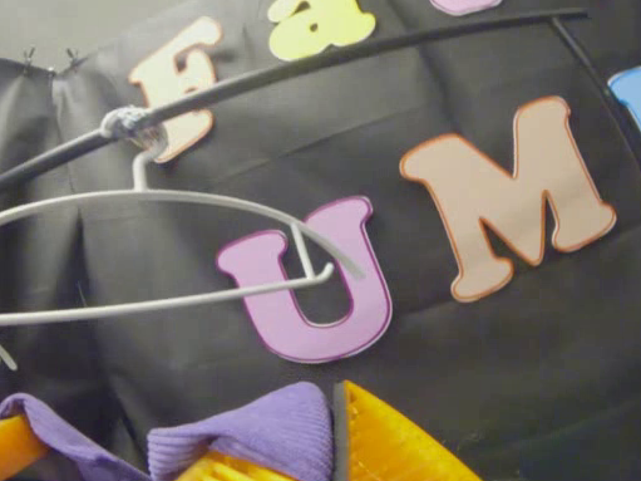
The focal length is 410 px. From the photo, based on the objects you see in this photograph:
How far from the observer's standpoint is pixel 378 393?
0.643 m

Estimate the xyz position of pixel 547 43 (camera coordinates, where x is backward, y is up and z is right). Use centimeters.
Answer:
(-61.4, 44.0, 45.9)

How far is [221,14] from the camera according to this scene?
824 mm

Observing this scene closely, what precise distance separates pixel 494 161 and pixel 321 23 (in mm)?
498

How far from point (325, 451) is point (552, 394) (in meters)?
0.672

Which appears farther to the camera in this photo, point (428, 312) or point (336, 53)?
point (428, 312)

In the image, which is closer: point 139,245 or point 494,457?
point 494,457

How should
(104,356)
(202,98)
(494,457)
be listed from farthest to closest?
(104,356) > (494,457) > (202,98)

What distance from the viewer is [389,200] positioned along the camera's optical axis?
2.147 ft

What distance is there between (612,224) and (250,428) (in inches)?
28.19

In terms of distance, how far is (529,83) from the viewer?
61.6cm

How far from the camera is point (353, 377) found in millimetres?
656

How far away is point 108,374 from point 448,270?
0.709 meters

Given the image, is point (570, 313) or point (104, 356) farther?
point (104, 356)

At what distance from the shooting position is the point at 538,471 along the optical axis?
21.81 inches

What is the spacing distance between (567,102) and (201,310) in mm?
809

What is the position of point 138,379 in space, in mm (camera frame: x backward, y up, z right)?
(-702, -323, -364)

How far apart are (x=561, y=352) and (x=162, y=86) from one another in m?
1.034

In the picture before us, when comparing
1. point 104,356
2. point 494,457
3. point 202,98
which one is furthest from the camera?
point 104,356

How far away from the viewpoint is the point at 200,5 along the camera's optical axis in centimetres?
85.1

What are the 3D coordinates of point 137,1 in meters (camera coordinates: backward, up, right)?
(-1.068, 0.948, -0.657)

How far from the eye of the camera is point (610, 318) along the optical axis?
560 mm

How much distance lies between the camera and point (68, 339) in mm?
649
